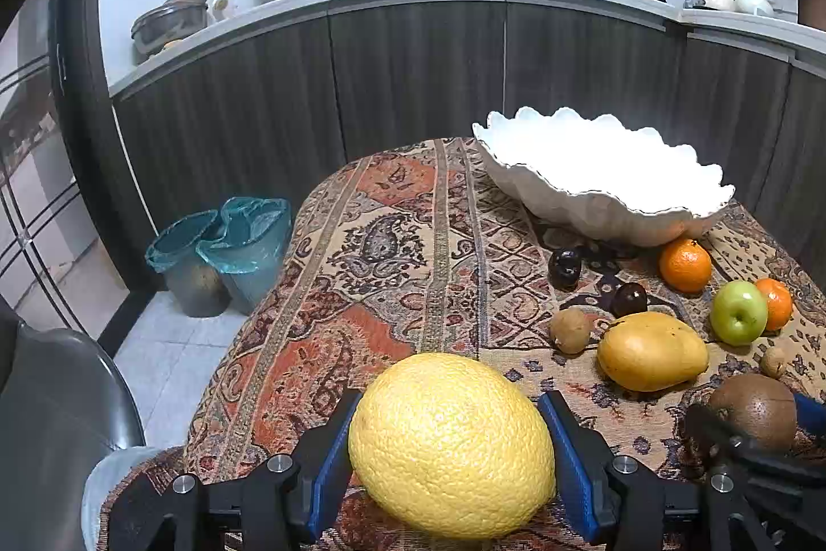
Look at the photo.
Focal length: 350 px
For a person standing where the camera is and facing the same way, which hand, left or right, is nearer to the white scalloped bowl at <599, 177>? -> right
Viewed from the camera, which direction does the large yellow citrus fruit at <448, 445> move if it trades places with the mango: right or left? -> right
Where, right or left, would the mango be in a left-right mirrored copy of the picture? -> left
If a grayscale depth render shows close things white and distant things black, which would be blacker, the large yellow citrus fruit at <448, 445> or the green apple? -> the green apple
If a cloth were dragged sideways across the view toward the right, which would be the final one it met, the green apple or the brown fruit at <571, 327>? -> the green apple
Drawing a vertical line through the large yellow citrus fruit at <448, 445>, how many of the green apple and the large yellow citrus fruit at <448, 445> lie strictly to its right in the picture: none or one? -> one
